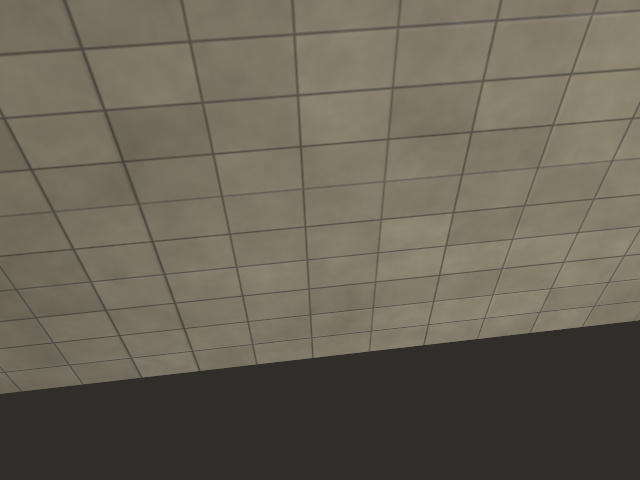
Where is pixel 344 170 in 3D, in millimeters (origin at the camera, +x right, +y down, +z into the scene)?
(65, -185, 1311)

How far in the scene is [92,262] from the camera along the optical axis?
1.43 metres

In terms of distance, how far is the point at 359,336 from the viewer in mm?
1862

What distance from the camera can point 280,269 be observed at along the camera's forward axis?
1551mm

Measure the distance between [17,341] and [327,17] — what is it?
1440mm

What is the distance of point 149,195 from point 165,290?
1.258ft

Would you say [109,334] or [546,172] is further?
[109,334]

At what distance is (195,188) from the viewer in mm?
1294

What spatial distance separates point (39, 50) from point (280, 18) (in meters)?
0.50

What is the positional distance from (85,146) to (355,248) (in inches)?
31.29

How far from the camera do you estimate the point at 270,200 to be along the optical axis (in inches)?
53.22

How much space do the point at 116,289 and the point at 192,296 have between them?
0.754 feet

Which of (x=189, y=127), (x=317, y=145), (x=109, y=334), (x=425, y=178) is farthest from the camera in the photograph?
(x=109, y=334)

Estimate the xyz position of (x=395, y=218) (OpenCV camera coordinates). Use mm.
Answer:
(223, -63, 1455)

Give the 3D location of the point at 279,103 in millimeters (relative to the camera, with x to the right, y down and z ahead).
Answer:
(-95, -319, 1152)

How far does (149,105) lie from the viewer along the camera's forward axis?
1118mm

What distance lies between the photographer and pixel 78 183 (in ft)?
4.07

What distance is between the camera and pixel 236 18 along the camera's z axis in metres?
1.01

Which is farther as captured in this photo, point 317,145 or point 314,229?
point 314,229

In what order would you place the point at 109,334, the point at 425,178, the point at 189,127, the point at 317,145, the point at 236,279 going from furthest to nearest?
the point at 109,334 > the point at 236,279 > the point at 425,178 > the point at 317,145 > the point at 189,127

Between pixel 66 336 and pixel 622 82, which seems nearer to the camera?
pixel 622 82

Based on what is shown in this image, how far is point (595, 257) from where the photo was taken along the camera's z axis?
66.81 inches

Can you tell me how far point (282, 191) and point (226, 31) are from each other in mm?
443
